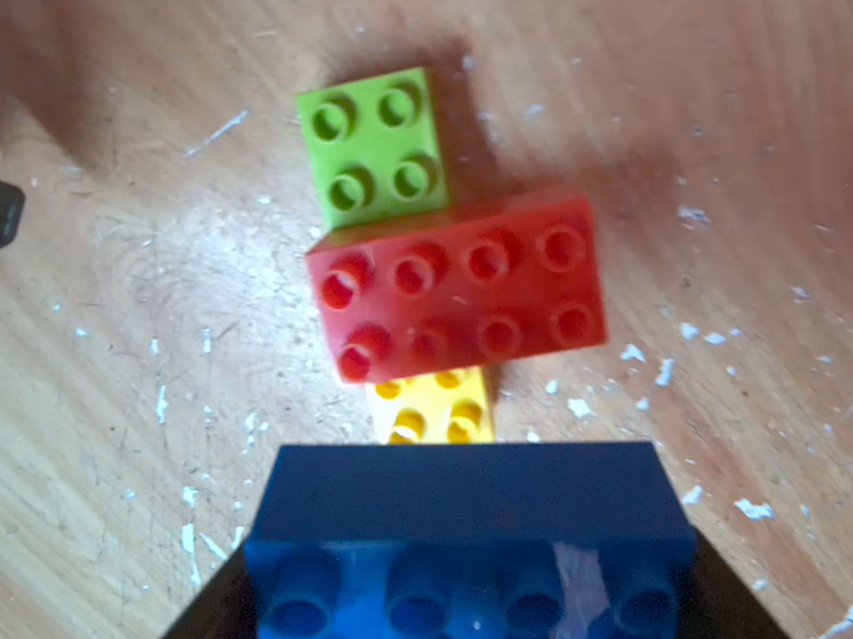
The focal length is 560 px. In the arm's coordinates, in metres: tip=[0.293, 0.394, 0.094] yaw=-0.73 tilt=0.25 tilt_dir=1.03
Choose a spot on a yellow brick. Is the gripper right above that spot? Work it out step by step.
Yellow brick: at (436, 406)
Spot straight below the gripper: (477, 561)
Gap right in the image ≈ -0.014 m
Gap up in the image ≈ -0.004 m
Image right, in the arm's axes = (cos(yaw), sin(yaw)) = (cos(-0.73), sin(-0.73)) = (0.745, -0.667)
Image up, in the arm's axes = (-sin(yaw), cos(yaw)) = (0.667, 0.745)
Move = gap right × image right + gap up × image up = -0.014 × (0.745, -0.667) + (-0.004) × (0.667, 0.745) = (-0.013, 0.006) m
Target = tip + move = (0.293, 0.394) + (-0.013, 0.006) = (0.280, 0.400) m
Distance to move = √((-0.013)² + 0.006²) = 0.014 m
Lined up (within 0.02 m)? 0.014 < 0.02, so yes
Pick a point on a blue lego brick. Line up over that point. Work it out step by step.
Blue lego brick: at (554, 546)
Spot straight below the gripper: (477, 561)
Gap right in the image ≈ 0.011 m
Gap up in the image ≈ 0.016 m
Image right, in the arm's axes = (cos(yaw), sin(yaw)) = (cos(-0.73), sin(-0.73)) = (0.745, -0.667)
Image up, in the arm's axes = (-sin(yaw), cos(yaw)) = (0.667, 0.745)
Move = gap right × image right + gap up × image up = 0.011 × (0.745, -0.667) + 0.016 × (0.667, 0.745) = (0.019, 0.005) m
Target = tip + move = (0.293, 0.394) + (0.019, 0.005) = (0.312, 0.399) m
Distance to move = √(0.019² + 0.005²) = 0.01965 m
Lined up to begin with (within 0.02 m)? 0.01965 < 0.02, so yes
